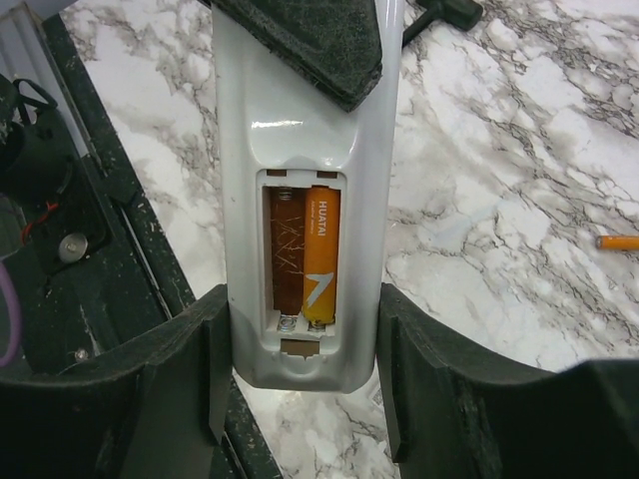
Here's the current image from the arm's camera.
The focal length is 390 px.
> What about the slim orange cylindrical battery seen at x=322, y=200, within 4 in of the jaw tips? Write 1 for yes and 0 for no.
1
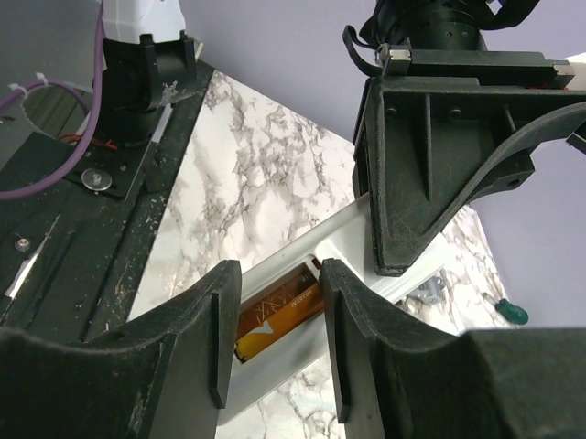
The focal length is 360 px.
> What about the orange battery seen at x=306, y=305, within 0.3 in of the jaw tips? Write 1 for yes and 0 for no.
0
